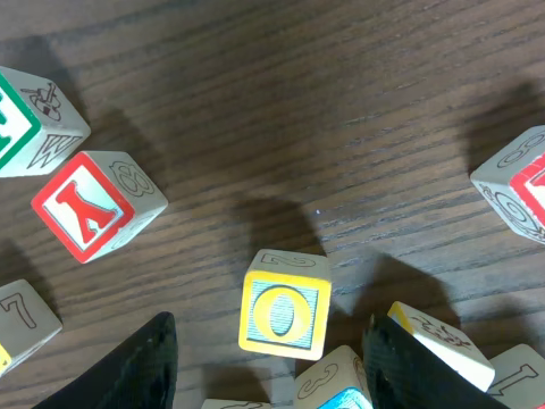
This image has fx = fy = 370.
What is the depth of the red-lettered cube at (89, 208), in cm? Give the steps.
Actual size ≈ 3.9 cm
Edges: (57, 237), (138, 167)
Size in pixels = √((138 - 57)² + (237 - 167)²) = 107 px
Depth = focal length × actual size / size in pixels = 370 × 3.9 / 107 = 13.5 cm
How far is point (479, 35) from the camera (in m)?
0.135
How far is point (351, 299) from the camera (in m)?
0.152
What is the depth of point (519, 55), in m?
0.134
